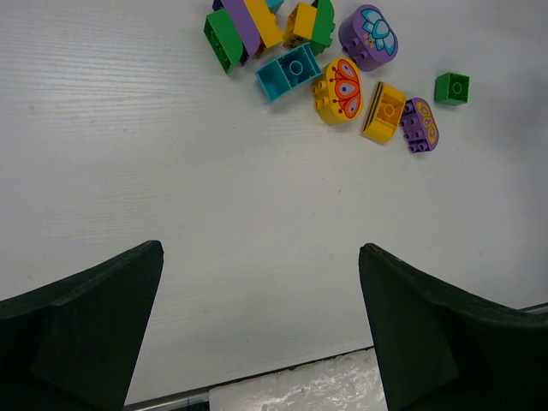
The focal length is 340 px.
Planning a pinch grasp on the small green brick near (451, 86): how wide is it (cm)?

3.9 centimetres

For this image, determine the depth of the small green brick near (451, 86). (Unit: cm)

39.0 centimetres

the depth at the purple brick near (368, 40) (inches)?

13.4 inches

